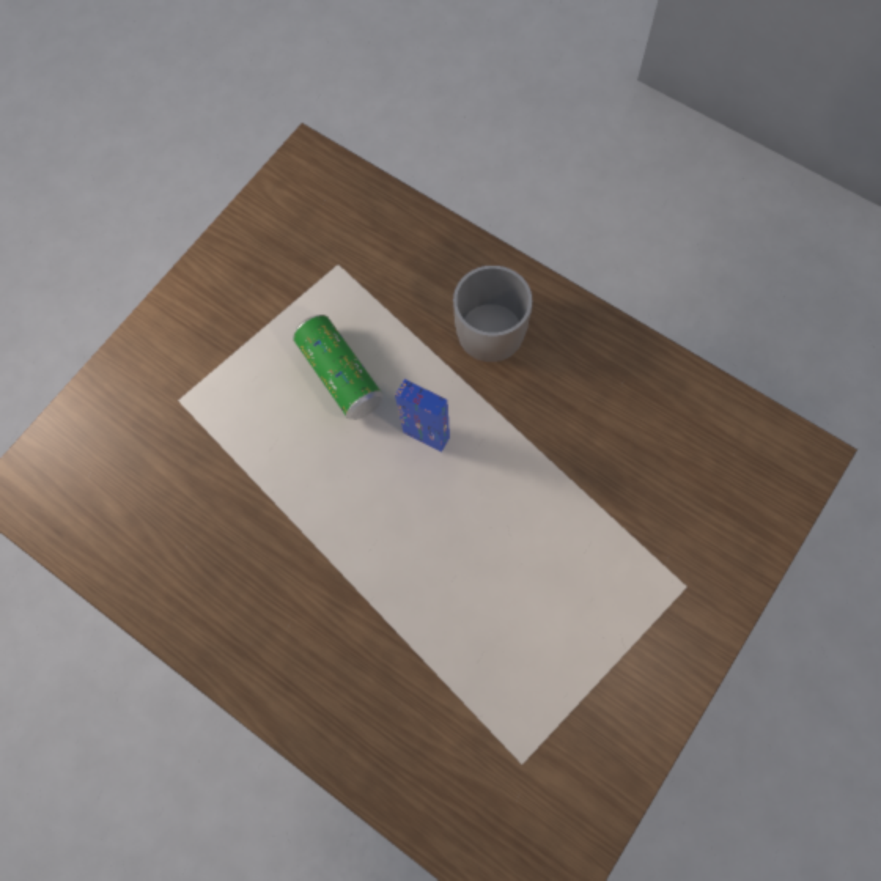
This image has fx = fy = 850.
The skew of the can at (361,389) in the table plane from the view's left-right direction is 56 deg.
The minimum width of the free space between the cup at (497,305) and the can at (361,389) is 12 centimetres.
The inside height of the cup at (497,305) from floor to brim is 8 centimetres.
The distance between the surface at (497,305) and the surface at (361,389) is 22 centimetres.
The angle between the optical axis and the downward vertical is 19 deg.
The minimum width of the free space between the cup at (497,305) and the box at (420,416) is 10 centimetres.
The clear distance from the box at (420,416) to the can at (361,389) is 4 centimetres.
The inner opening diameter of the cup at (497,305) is 9 centimetres.
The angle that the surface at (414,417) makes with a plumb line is 0 deg.
